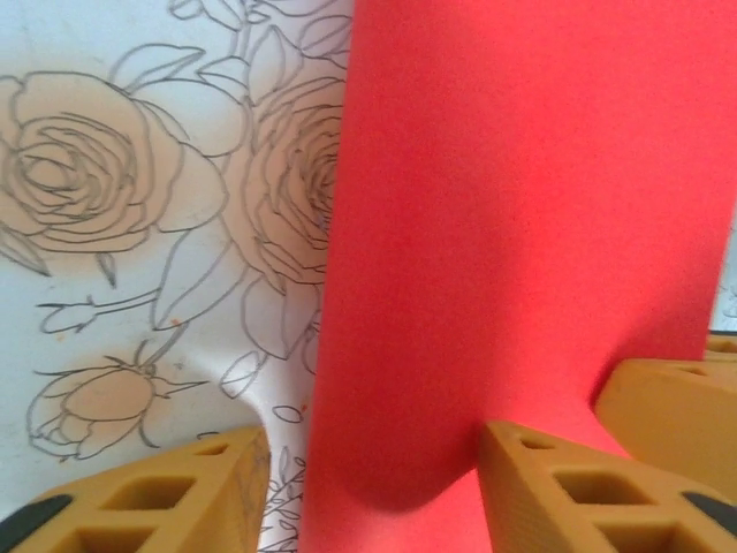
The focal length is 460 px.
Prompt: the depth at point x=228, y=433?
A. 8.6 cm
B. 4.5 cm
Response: A. 8.6 cm

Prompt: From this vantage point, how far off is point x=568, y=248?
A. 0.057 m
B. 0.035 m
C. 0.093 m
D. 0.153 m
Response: C. 0.093 m

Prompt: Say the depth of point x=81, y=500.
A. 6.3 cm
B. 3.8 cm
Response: A. 6.3 cm

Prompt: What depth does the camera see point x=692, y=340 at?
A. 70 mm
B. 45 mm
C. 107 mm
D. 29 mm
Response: C. 107 mm

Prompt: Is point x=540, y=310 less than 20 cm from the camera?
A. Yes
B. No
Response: A. Yes

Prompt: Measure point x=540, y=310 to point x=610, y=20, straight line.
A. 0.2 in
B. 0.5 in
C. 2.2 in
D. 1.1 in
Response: C. 2.2 in

